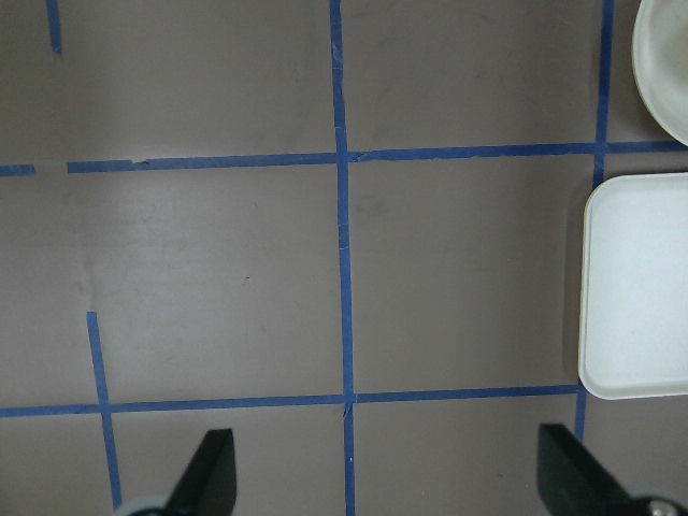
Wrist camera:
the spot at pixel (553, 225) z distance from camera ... 0.472 metres
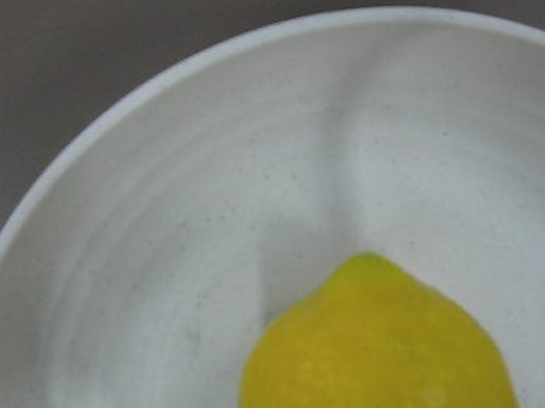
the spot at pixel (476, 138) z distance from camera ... 0.158 metres
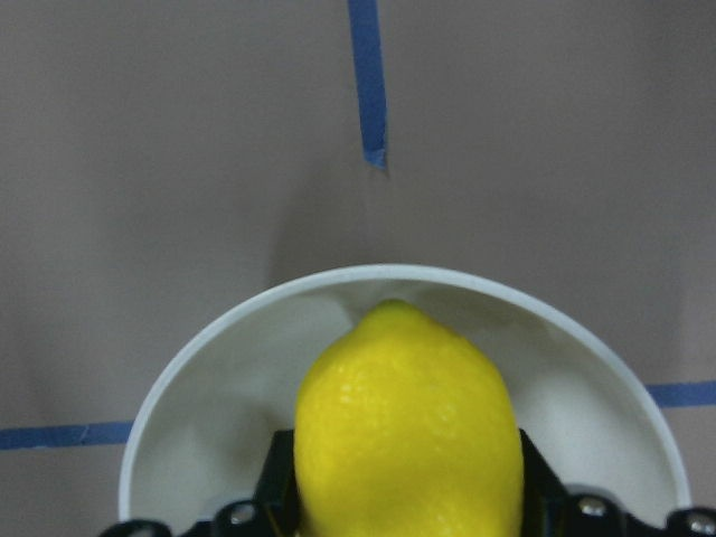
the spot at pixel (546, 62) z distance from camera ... 0.175 metres
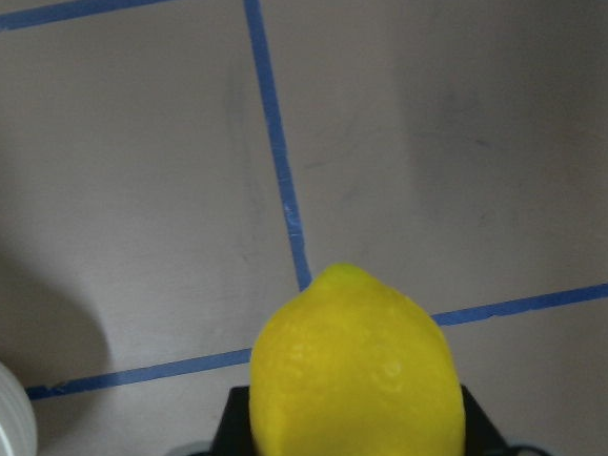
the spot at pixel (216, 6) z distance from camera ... 0.308 metres
